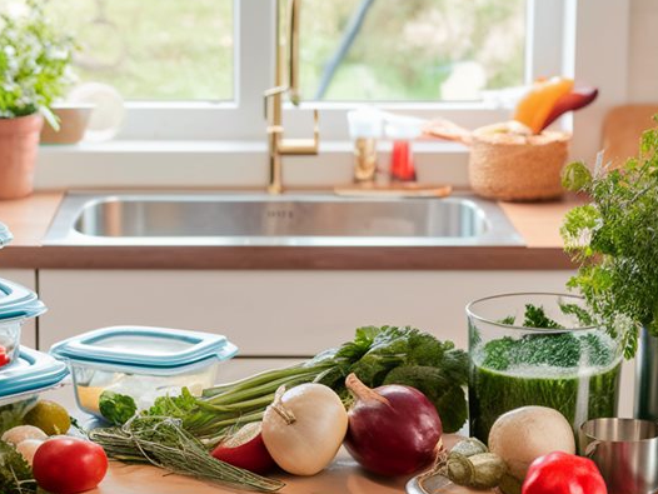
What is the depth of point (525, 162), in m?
3.25
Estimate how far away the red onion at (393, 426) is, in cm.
154.5
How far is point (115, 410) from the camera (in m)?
1.72
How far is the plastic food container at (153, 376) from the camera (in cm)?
177.6
